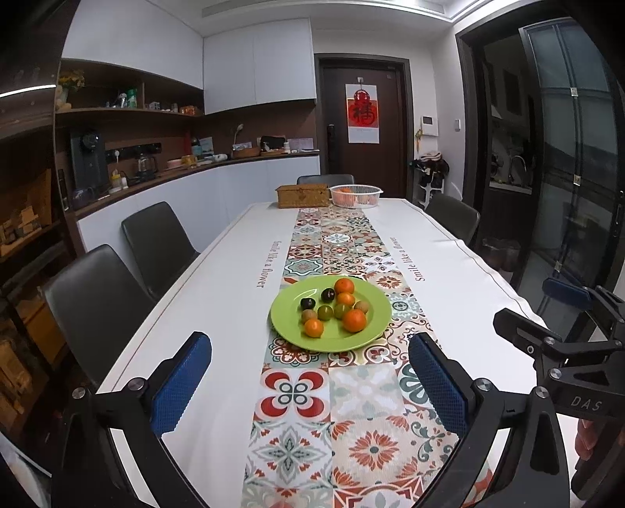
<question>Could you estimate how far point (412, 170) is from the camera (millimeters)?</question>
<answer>About 2186 mm.</answer>
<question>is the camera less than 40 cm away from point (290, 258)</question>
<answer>No.</answer>
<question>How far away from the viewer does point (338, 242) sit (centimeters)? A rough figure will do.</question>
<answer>About 74 cm.</answer>
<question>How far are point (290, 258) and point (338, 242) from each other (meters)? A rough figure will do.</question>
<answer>About 0.17 m.</answer>
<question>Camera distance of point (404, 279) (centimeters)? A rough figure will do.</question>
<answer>About 53 cm.</answer>
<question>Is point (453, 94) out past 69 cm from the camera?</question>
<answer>Yes.</answer>
